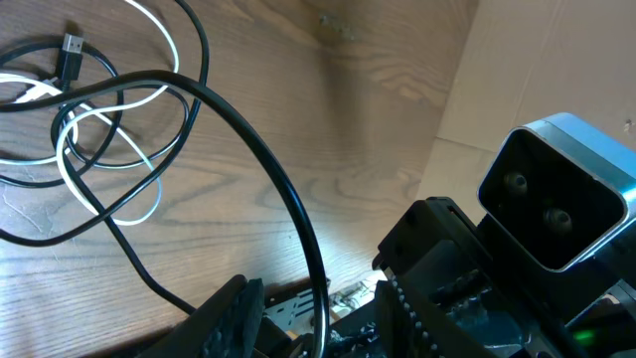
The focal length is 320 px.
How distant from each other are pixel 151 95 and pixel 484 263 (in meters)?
0.294

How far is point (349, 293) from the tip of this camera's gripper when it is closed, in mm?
713

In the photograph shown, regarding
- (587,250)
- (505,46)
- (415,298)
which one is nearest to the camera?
(415,298)

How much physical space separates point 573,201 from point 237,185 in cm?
36.0

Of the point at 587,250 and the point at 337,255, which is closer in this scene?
the point at 587,250

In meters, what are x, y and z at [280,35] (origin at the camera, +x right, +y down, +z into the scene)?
(-0.047, -0.172, 0.384)

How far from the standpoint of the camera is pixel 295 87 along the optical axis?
42.9 cm

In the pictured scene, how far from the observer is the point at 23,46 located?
0.224 m

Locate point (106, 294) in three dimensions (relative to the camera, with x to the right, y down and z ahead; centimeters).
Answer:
(-21.9, 11.8, 32.8)

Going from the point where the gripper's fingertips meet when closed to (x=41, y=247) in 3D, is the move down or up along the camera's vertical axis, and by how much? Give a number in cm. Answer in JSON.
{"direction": "down", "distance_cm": 2.4}

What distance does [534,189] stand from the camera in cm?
11.4

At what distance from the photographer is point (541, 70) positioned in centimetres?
71.2

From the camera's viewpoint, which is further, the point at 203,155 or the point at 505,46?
the point at 505,46

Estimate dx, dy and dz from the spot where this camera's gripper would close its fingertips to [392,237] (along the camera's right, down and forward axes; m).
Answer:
(0.040, -0.002, 0.083)

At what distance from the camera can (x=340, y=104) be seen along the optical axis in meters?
0.514

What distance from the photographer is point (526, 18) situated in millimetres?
730

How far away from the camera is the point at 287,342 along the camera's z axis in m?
0.460

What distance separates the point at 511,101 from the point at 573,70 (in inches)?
4.98

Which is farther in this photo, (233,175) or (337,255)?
(337,255)

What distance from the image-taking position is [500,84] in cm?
76.3

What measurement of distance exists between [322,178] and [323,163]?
0.088ft

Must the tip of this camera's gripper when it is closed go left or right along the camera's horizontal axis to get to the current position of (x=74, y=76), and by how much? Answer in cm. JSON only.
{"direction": "left", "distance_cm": 19.1}

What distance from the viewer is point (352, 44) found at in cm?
48.6

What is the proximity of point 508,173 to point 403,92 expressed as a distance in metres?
0.570

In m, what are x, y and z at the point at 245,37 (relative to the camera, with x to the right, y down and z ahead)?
(-0.081, -0.155, 0.351)

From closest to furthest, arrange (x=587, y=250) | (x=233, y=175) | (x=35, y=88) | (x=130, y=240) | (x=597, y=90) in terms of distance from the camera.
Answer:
(x=587, y=250)
(x=35, y=88)
(x=130, y=240)
(x=233, y=175)
(x=597, y=90)

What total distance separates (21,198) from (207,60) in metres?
0.196
